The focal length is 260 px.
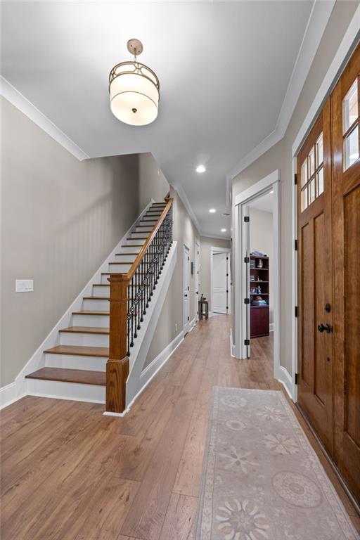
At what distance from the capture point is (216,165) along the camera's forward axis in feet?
13.1

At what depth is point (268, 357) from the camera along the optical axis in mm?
4102

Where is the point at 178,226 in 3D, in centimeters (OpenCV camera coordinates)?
(-4, -86, 516)

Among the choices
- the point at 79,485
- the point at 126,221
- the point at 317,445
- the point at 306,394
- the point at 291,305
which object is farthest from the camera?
the point at 126,221

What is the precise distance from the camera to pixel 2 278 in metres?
2.33

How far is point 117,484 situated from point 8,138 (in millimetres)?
2850

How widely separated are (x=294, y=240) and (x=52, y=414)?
8.98 feet

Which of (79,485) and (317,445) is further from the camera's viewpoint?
(317,445)

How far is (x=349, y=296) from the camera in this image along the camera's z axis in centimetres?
142

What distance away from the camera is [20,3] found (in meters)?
1.63

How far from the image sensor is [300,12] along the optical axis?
5.49 ft

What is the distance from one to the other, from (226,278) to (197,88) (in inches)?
310

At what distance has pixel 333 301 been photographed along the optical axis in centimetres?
162

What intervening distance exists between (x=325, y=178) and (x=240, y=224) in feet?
7.66

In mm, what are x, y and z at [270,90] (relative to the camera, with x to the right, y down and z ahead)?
(824, -1638, 2357)

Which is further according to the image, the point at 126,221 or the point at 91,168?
the point at 126,221

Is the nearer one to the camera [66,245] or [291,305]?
[291,305]

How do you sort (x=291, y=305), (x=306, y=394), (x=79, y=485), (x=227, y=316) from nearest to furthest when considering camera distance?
(x=79, y=485), (x=306, y=394), (x=291, y=305), (x=227, y=316)

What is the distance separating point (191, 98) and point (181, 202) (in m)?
3.05

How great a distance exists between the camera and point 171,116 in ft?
8.80

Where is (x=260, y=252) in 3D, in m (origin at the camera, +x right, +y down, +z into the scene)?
(2.08, -0.46, 6.67)

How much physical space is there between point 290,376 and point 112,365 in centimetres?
181

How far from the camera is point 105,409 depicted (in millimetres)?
2332
